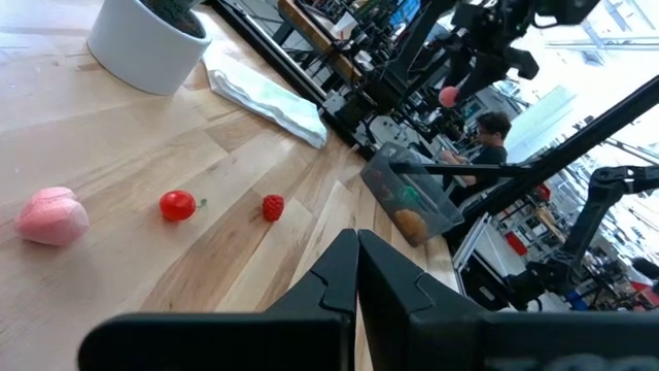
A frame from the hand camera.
Which of left or right would make the claim 'the red berry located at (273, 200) isn't on the gripper's ___' the truth, judging by the camera view?
right
Measuring x from the photo's centre, increasing to the right, is the red cherry located at (177, 204)'s horizontal error negative or positive?
negative
Is the red cherry located at (177, 204) neither left of the centre nor in the exact middle of the photo?
no
